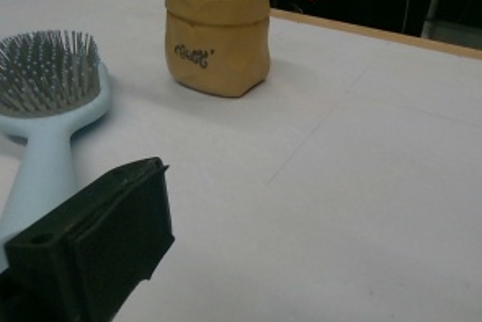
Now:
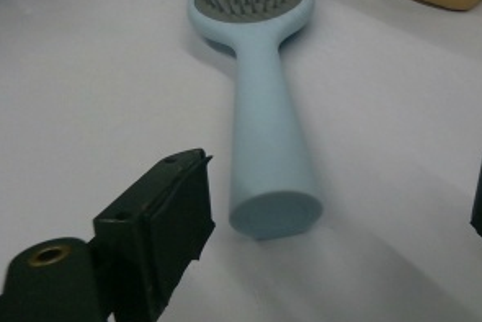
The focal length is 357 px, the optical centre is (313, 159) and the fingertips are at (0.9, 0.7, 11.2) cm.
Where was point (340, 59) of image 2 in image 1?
[132, 139]
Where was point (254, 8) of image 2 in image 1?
[48, 106]
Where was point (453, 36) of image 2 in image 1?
[227, 115]
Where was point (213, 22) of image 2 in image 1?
[7, 119]
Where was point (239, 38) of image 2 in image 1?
[31, 130]
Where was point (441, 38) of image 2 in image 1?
[218, 117]
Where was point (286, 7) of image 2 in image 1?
[80, 103]
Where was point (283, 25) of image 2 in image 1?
[76, 117]
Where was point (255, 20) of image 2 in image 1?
[49, 115]
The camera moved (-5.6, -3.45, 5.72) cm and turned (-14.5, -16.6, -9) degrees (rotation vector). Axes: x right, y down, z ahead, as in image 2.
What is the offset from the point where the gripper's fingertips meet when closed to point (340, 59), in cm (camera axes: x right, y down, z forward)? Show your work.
Match in image 1: (132, 139)
Lens distortion: small
Without the rotation = (132, 139) rotated by (14.5, 16.6, 9) degrees = (254, 32)
Disparity in x = 254 - 340 = -86 px
Pixels from centre = 254 - 313 = -59 px
Depth = (focal length * move right - pixels from centre * move ahead) / disparity = (357 * (-5.6) - (-59) * 5.72) / (-86) = (-1999.2 - (-337.48)) / (-86) = -1661.72 / (-86) = 19.3 cm
Right of the camera = (x - centre x) * depth / focal length = (340 - 313) * 19.3 / 357 = 1.5 cm
Down from the camera = (y - centre y) * depth / focal length = (59 - 159) * 19.3 / 357 = -5.4 cm
From the fingertips = (right, down, depth) - fingertips = (1.5, -5.4, 19.3) - (0.9, 0.7, 11.2) = (0.6, -6.1, 8.1) cm
Would closing now pinch that exact spot? no
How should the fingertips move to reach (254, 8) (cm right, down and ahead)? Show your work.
Match in image 1: (48, 106)
Lens distortion: small
Without the rotation = (48, 106) rotated by (14.5, 16.6, 9) degrees = (186, -8)
Disparity in x = 186 - 254 = -68 px
Pixels from centre = 186 - 313 = -127 px
Depth = (focal length * move right - pixels from centre * move ahead) / disparity = (357 * (-5.6) - (-127) * 5.72) / (-68) = (-1999.2 - (-726.44)) / (-68) = -1272.76 / (-68) = 18.7 cm
Right of the camera = (x - centre x) * depth / focal length = (254 - 313) * 18.7 / 357 = -3.1 cm
Down from the camera = (y - centre y) * depth / focal length = (8 - 159) * 18.7 / 357 = -7.9 cm
From the fingertips = (right, down, depth) - fingertips = (-3.1, -7.9, 18.7) - (0.9, 0.7, 11.2) = (-4.0, -8.6, 7.5) cm
Would closing now pinch that exact spot? no
